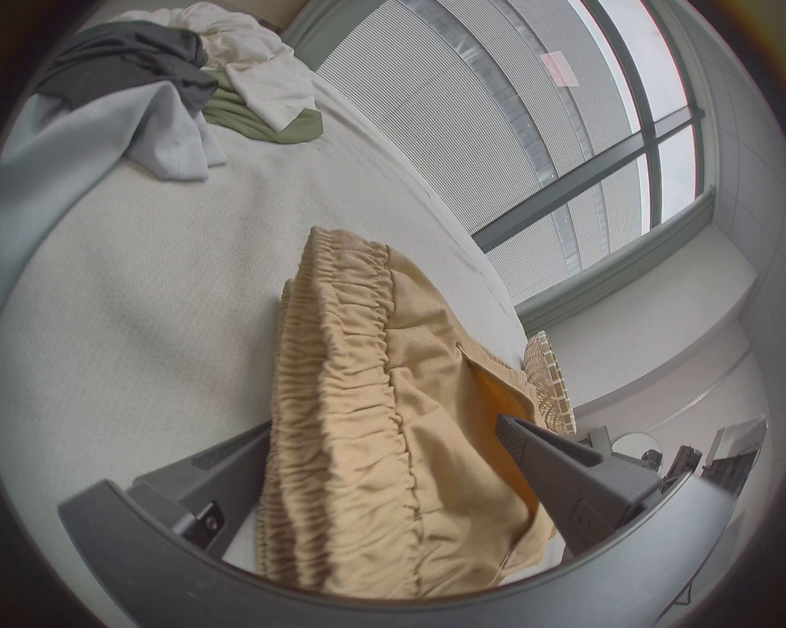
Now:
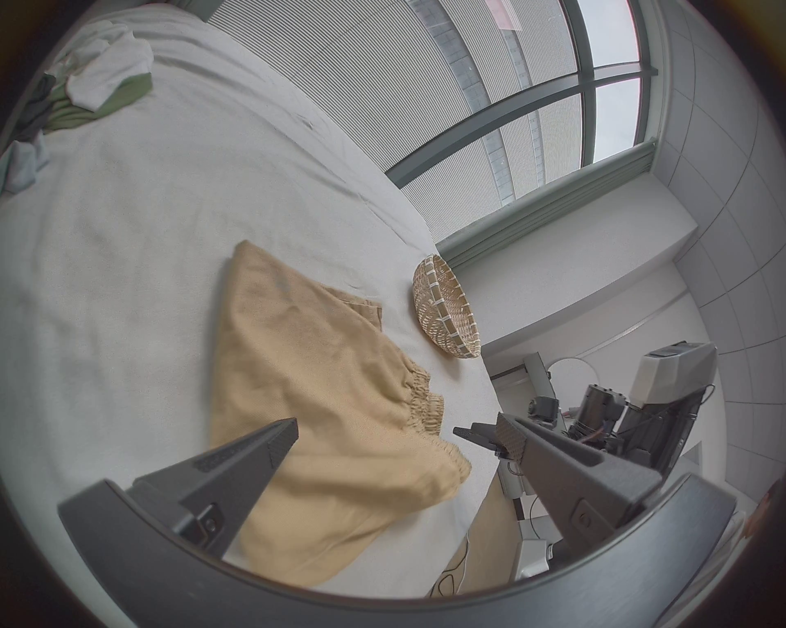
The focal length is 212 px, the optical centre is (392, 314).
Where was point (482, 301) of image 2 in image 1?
hidden
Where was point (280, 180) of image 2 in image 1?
[442, 258]
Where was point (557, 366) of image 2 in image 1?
[623, 440]
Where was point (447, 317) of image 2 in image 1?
[562, 396]
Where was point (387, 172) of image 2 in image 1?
[472, 236]
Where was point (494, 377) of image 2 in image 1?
hidden
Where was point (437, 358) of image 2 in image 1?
hidden
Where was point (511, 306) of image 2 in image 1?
[584, 376]
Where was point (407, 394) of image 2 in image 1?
hidden
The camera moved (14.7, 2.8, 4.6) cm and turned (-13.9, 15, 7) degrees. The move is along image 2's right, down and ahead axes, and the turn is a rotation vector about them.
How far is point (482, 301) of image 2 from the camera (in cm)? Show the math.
Same point in image 1: hidden, so can't triangulate
Estimated depth ≈ 180.7 cm
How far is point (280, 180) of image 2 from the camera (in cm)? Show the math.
Same point in image 1: (442, 258)
Lens distortion: too large to triangulate
Estimated depth ≈ 25.9 cm
